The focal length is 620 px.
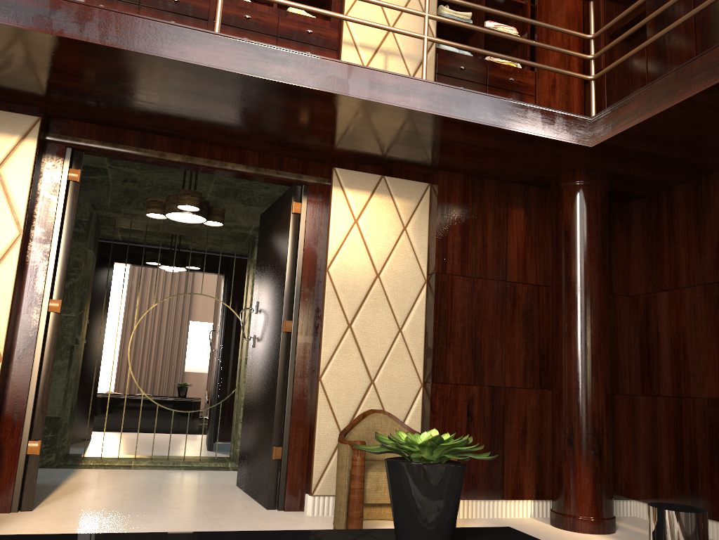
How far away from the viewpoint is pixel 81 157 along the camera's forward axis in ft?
10.6

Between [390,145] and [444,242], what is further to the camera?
[444,242]

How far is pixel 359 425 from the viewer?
3183 mm

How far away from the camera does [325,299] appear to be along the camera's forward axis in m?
3.37

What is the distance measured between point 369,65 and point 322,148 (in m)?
0.67

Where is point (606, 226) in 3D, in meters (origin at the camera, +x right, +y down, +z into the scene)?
(1.38, -0.24, 3.48)

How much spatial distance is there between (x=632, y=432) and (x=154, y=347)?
3451 millimetres

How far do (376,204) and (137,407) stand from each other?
2578 mm

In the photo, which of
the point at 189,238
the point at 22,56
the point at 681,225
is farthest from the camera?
the point at 189,238

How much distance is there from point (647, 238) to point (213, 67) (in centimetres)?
276

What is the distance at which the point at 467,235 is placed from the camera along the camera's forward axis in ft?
11.8

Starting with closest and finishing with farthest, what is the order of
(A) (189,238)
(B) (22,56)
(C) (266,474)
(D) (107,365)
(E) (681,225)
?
(B) (22,56)
(C) (266,474)
(E) (681,225)
(D) (107,365)
(A) (189,238)

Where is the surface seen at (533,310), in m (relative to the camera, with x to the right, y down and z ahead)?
(1.03, 0.24, 3.68)

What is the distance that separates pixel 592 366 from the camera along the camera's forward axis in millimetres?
3297

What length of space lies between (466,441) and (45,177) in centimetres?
280

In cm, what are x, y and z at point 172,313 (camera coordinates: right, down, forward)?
(-149, 35, 494)

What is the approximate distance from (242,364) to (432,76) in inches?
104

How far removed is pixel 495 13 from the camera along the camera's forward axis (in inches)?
125

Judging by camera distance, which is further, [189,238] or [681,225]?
[189,238]

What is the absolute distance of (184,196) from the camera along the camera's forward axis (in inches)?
150

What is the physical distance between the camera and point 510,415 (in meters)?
3.51

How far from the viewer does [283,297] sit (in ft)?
11.4

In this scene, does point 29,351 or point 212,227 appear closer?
point 29,351
